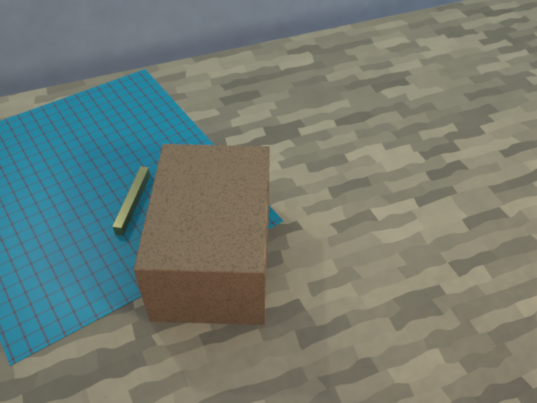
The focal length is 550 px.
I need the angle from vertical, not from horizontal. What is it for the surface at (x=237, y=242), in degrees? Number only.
90

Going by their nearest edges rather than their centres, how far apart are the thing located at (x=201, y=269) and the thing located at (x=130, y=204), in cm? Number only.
3.4

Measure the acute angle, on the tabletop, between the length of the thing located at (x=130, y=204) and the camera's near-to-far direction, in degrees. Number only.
9

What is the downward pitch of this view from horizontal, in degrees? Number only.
48

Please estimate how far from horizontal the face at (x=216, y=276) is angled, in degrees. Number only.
90

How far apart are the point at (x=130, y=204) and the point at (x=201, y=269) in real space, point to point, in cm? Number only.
16.6

